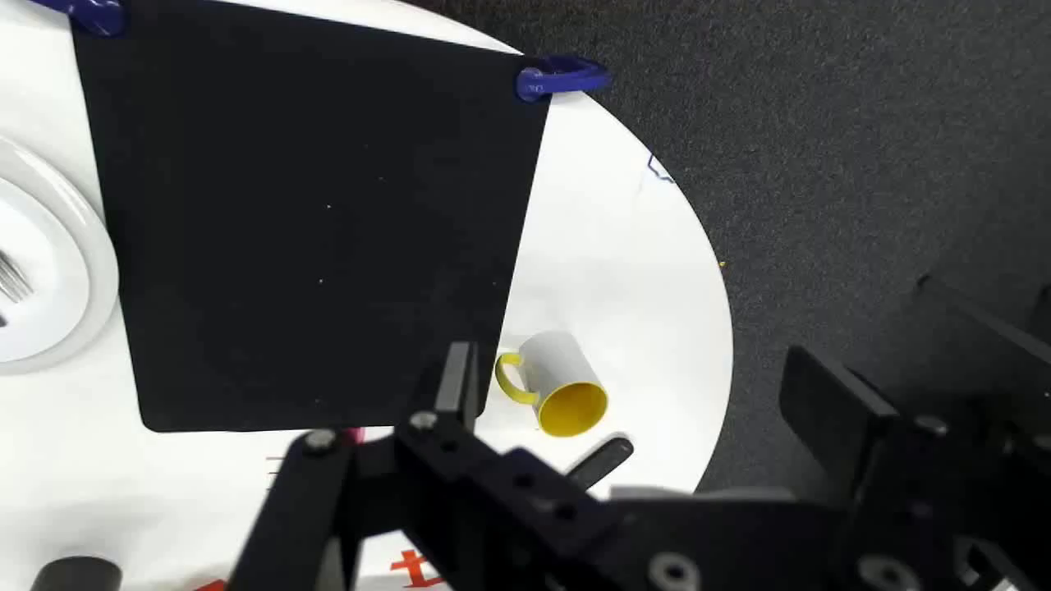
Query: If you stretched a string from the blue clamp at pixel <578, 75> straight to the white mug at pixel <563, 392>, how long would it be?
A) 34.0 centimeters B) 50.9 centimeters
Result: A
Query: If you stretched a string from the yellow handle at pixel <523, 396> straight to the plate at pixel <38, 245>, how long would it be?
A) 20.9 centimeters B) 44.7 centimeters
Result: B
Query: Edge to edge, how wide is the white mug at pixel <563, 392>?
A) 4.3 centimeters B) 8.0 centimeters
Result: B
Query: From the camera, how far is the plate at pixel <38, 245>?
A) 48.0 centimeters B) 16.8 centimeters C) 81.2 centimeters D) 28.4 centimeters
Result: A
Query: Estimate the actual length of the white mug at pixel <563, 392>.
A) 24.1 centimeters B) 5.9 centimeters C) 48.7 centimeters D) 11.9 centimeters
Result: D
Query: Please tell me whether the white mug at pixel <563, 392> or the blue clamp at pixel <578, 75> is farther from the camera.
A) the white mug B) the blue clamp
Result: A
